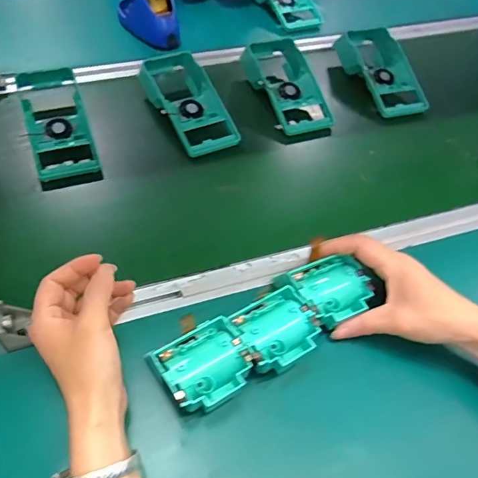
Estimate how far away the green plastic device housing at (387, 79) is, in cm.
72.4
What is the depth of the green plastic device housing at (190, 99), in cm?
63.6
